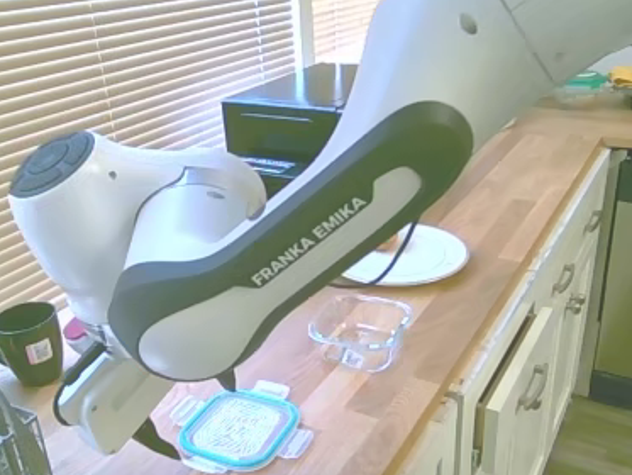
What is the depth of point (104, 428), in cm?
56.9
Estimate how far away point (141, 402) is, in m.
0.599
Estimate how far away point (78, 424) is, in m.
0.563
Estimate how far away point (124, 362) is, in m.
0.566
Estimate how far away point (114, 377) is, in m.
0.561
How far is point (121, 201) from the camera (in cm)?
47.1
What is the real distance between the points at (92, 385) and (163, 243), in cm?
18.5
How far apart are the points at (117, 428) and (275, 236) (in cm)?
29.7
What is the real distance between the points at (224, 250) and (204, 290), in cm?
2.7
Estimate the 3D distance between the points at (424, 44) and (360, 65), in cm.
4.2
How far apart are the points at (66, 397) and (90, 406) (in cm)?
2.0
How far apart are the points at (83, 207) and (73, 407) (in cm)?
18.7
